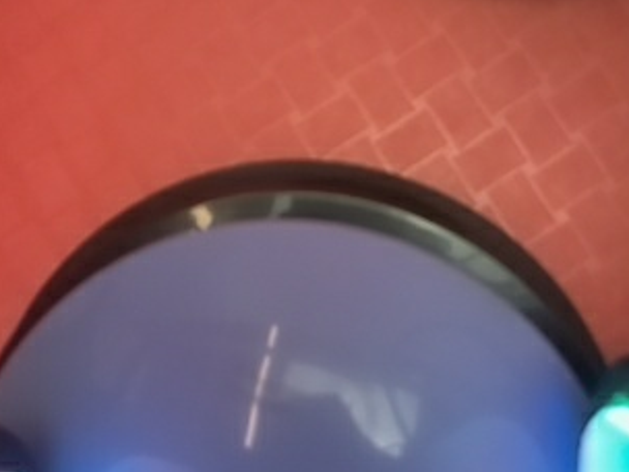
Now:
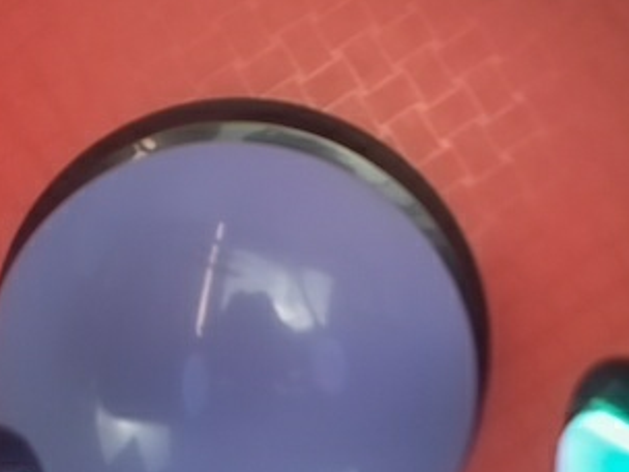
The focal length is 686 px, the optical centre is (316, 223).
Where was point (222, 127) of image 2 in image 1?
[276, 198]
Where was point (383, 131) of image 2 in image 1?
[481, 201]
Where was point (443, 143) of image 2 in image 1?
[559, 216]
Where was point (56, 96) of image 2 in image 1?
[73, 157]
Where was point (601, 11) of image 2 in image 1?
out of view
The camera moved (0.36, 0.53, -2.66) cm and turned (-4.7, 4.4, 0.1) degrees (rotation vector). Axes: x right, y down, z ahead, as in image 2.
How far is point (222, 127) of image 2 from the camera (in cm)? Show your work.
Match in image 1: (276, 198)
Lens distortion: small
Corrected for the turn = (276, 198) rotated by (4.7, -4.4, -0.1) degrees = (222, 141)
Shift in y = 141 - 127 = 14 px
Pixels from centre = 141 - 223 = -82 px
Depth = (focal length × move down - pixels from centre × move ahead) / shift = (686 × 0.53 - (-82) × (-2.66)) / 14 = (363.58 - 218.12) / 14 = 145.46 / 14 = 10.4 cm
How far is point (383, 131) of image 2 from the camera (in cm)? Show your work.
Match in image 1: (481, 201)
Lens distortion: small
Corrected for the turn = (481, 201) rotated by (4.7, -4.4, -0.1) degrees = (427, 145)
Shift in x = 427 - 383 = 44 px
Pixels from centre = 427 - 316 = 111 px
Depth = (focal length × move right - pixels from centre × move ahead) / shift = (686 × 0.36 - 111 × (-2.66)) / 44 = (246.96 - (-295.26)) / 44 = 542.22 / 44 = 12.3 cm
